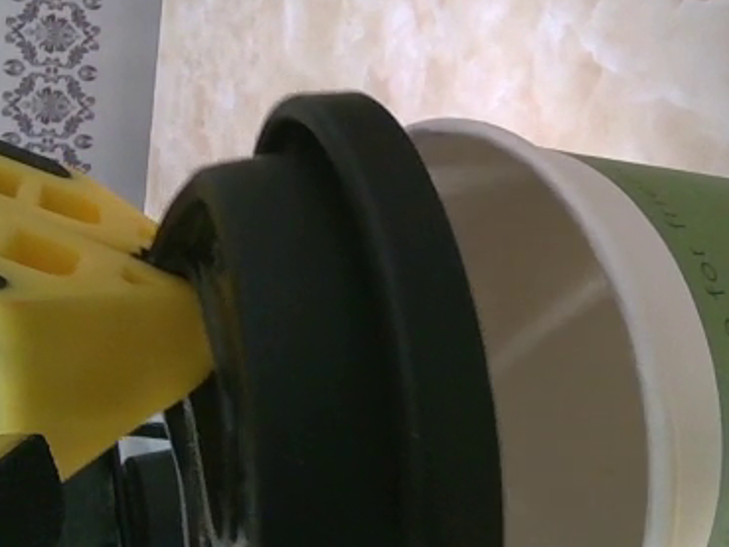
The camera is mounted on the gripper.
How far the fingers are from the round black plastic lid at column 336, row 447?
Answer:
The fingertips are 2.3 cm from the round black plastic lid at column 336, row 447.
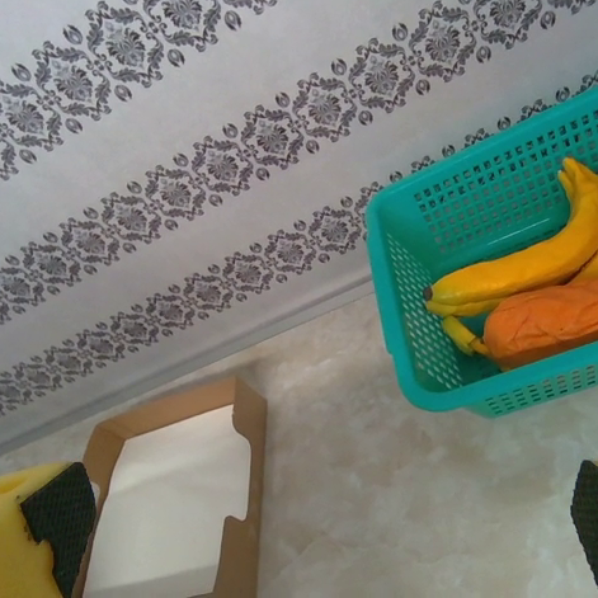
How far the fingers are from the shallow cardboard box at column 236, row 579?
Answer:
The fingertips are 38.7 cm from the shallow cardboard box at column 236, row 579.
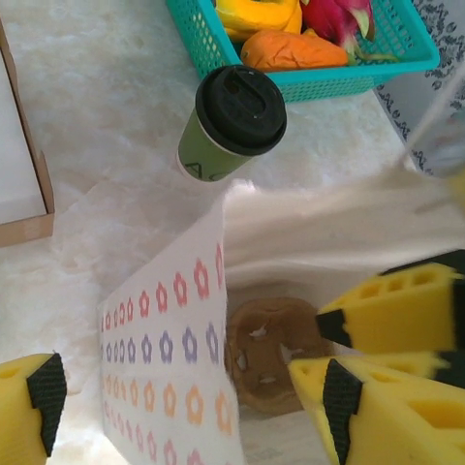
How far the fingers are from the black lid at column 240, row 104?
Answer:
The fingertips are 28.1 cm from the black lid at column 240, row 104.
